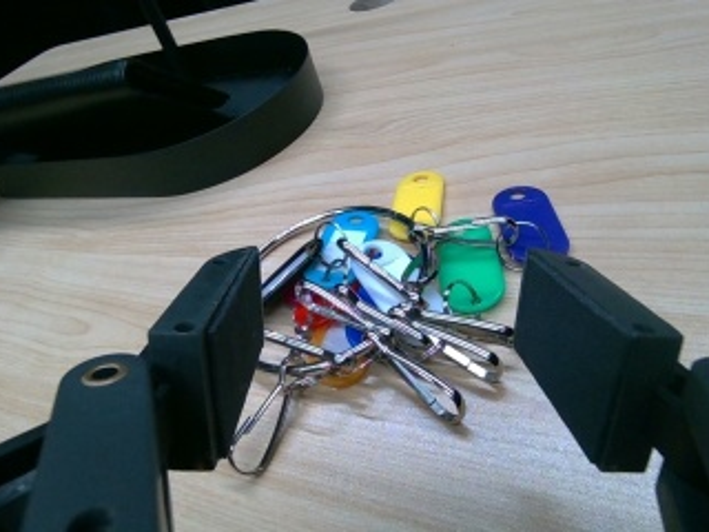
point [280, 510] z-depth (inches)	5
d(point [280, 510], point [271, 264]) (inches)	4
nearer item, point [271, 264] vs point [351, 136]	point [271, 264]
